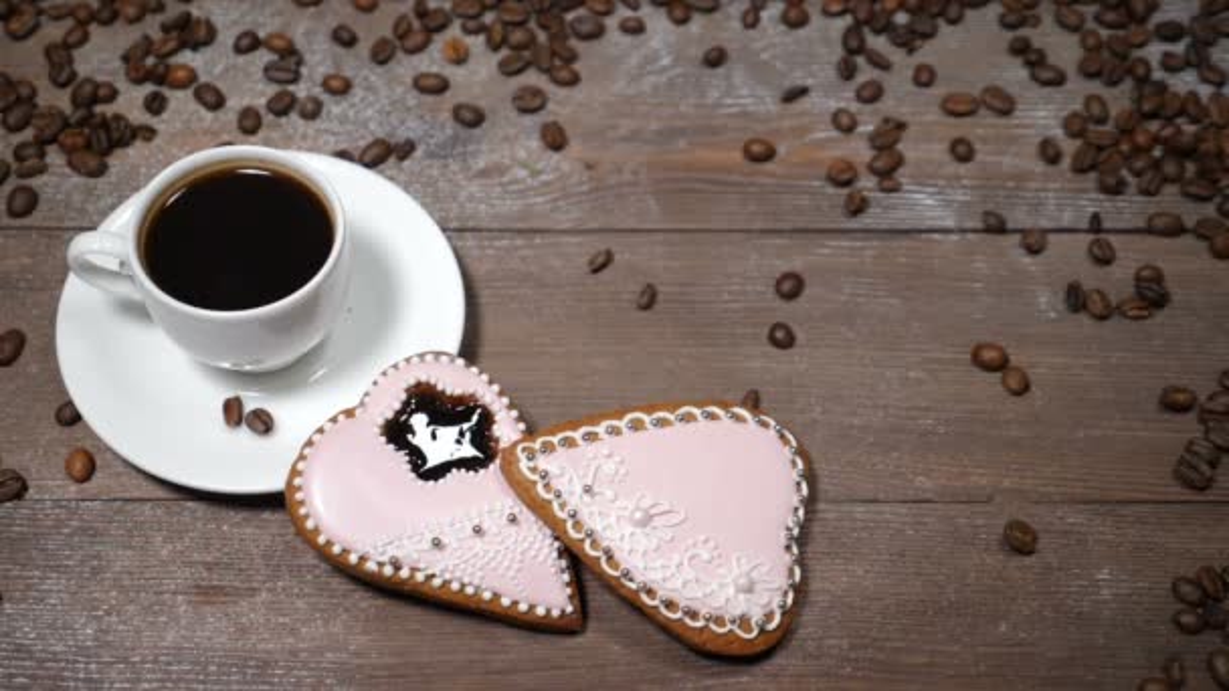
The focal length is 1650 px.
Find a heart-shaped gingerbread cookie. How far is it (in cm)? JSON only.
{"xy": [678, 516], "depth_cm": 55.0}
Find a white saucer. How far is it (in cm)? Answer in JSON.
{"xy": [296, 397], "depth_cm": 57.4}
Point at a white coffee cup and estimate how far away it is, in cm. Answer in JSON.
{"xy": [215, 326], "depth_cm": 52.8}
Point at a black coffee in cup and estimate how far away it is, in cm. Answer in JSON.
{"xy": [237, 239], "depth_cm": 55.3}
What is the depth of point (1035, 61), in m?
0.700
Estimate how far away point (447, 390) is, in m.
0.562
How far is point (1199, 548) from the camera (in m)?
0.603
